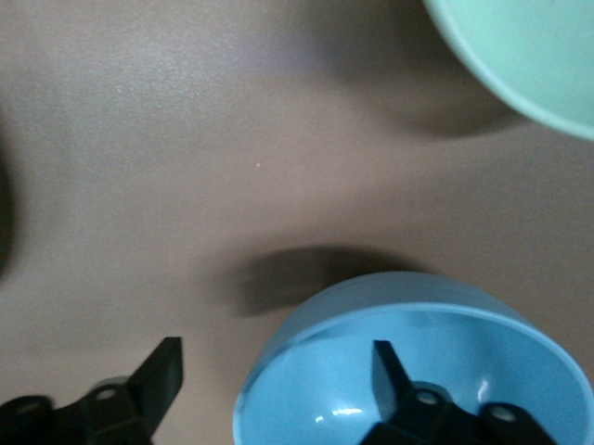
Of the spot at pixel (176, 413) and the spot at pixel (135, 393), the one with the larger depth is the spot at pixel (176, 413).
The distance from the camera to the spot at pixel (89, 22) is 5 inches.
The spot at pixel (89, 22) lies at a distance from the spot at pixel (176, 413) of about 8 inches.
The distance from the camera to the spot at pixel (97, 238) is 7 inches.
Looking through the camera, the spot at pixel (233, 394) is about 8 inches away.
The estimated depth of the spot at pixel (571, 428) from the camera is 5 inches.
